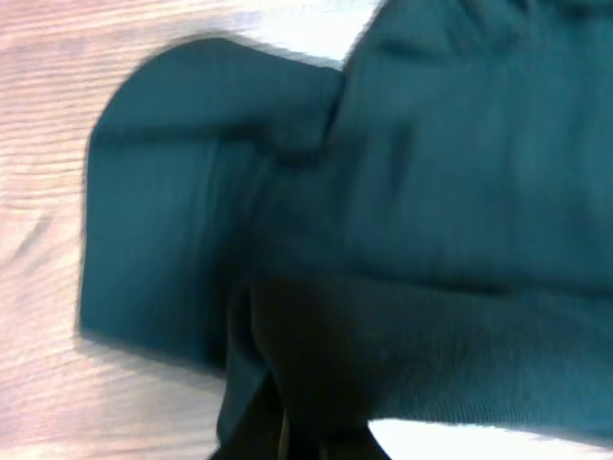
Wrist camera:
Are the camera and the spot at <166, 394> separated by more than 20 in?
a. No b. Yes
a
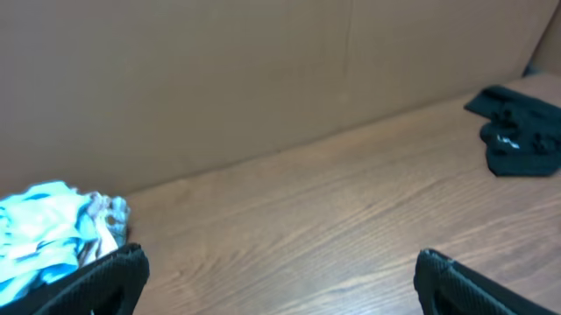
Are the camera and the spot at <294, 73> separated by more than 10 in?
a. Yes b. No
a
